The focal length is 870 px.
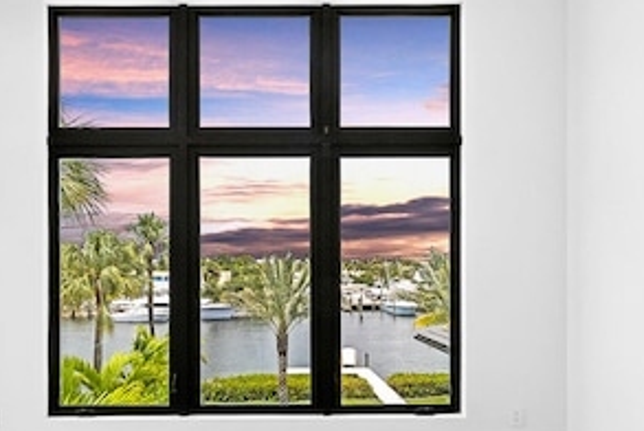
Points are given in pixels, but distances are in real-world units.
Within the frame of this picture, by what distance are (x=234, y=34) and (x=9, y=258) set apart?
181 centimetres

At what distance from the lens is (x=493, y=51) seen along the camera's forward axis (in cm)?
505

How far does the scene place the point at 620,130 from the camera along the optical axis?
4.34m

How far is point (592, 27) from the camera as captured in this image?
471 centimetres

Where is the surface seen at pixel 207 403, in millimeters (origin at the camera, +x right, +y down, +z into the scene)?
(-657, 1080, 4909)

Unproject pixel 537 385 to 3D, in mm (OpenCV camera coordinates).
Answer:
(1200, 958, 4925)

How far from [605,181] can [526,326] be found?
94 cm

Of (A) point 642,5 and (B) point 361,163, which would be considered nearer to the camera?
(A) point 642,5

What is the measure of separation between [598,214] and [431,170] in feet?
3.27

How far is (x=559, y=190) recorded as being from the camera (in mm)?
5004

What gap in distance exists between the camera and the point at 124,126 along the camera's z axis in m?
4.99

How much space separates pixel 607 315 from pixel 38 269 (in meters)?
3.01

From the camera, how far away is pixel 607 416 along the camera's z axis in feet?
14.4

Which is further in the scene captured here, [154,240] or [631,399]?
[154,240]

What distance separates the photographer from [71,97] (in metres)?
4.98

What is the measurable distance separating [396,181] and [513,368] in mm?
1245

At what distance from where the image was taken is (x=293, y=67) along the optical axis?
514 cm

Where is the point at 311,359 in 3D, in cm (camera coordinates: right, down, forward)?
(-7, 83, 499)

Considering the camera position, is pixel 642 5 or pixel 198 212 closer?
pixel 642 5

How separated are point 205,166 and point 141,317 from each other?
950mm

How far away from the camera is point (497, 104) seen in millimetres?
5030
